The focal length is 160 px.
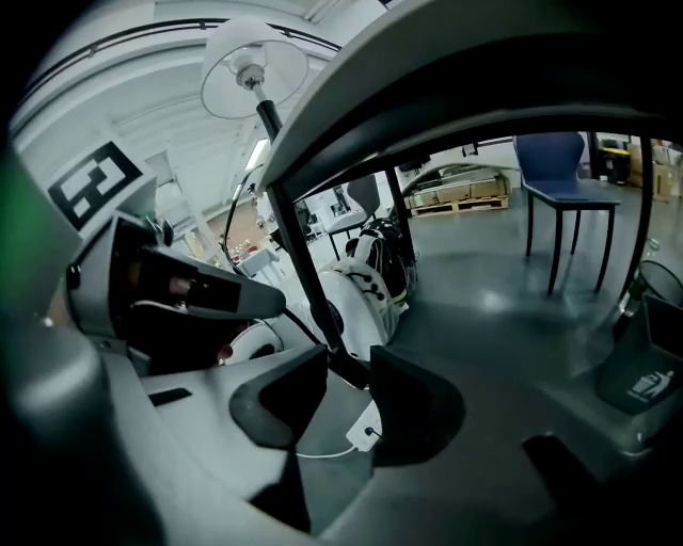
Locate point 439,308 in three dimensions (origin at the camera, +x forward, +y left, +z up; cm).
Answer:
(71.7, -45.4, -19.4)

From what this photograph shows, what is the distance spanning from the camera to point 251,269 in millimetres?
1865

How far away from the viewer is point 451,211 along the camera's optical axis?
1.68 m

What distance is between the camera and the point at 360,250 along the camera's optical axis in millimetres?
675

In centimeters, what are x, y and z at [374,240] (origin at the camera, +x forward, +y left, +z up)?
(65.1, -11.4, 11.8)

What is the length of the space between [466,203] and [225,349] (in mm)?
2200

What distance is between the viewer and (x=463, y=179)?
1.49 m

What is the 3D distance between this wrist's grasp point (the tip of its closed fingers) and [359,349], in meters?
0.56

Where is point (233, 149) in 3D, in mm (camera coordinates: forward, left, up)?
(2533, 2391, 2528)

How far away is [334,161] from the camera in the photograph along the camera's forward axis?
0.18 meters

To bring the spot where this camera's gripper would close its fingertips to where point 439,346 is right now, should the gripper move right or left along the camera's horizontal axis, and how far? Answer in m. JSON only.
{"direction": "right", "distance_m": 0.379}

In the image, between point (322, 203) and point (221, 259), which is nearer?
point (221, 259)

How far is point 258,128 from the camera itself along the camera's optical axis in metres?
2.24

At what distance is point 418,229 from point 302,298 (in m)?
1.41

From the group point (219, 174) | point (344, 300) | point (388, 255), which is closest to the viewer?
point (344, 300)

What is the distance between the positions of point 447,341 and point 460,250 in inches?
30.08

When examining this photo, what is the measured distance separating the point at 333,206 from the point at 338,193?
411mm

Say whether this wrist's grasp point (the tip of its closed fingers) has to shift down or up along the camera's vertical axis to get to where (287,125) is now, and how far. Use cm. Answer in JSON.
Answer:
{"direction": "up", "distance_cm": 19.4}

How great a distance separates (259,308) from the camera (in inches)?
4.30

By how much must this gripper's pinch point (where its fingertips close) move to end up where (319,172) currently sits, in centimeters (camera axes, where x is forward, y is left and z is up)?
(9.9, 3.1, 18.9)

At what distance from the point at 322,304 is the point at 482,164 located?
6.706 ft

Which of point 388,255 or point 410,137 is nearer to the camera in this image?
point 410,137

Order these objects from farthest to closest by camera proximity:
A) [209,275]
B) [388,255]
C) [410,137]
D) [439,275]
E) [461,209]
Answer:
[461,209] > [439,275] > [388,255] > [410,137] > [209,275]

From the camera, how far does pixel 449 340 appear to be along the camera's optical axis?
0.56 m

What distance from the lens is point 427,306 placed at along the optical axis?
761mm

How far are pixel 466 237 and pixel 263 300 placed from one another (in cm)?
148.9
